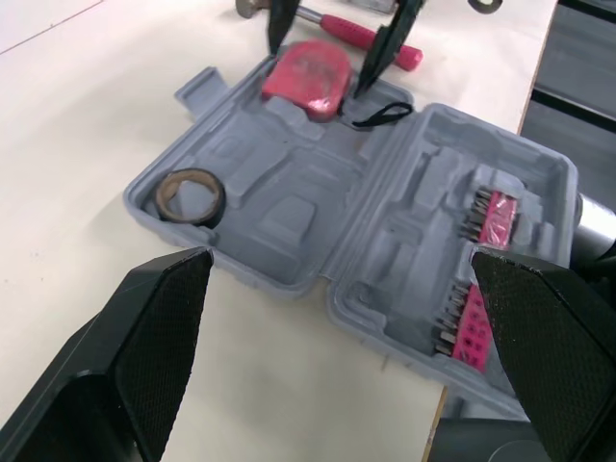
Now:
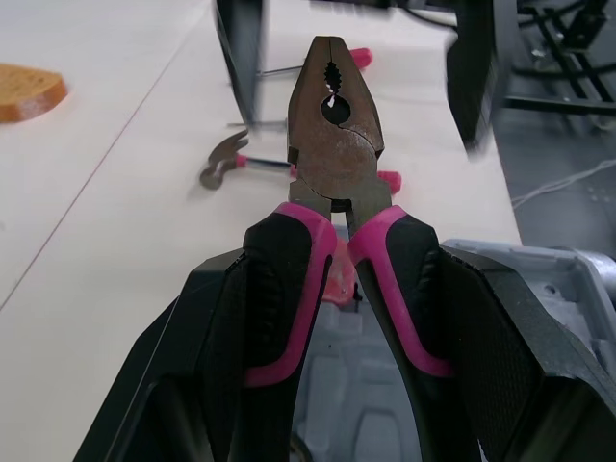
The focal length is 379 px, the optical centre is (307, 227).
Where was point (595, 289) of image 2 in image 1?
[566, 190]
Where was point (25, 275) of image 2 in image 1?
[60, 27]
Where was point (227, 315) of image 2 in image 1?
on the gripper
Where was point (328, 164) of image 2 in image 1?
out of view
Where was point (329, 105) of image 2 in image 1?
out of view
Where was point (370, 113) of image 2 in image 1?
out of view
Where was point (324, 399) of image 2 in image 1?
[260, 174]
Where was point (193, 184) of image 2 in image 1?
[229, 10]
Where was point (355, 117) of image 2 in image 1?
out of view
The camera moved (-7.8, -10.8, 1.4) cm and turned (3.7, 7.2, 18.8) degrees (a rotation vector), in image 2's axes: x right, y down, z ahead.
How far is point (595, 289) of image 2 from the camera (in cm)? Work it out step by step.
Match in image 1: (566, 190)
Lens distortion: too large to triangulate
Depth ≈ 27.6 cm
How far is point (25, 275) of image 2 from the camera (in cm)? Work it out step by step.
Match in image 1: (60, 27)
Lens distortion: small
Corrected for the turn = (60, 27) rotated by (-3.7, -7.2, -18.8) degrees = (-60, 142)
Disparity in y = 142 - 275 = -133 px
Pixels from centre = 142 - 227 = -85 px
Depth = (focal length × move down - pixels from centre × move ahead) / disparity = (379 × (-10.8) - (-85) × 1.4) / (-133) = (-4093.2 - (-119)) / (-133) = -3974.2 / (-133) = 29.9 cm
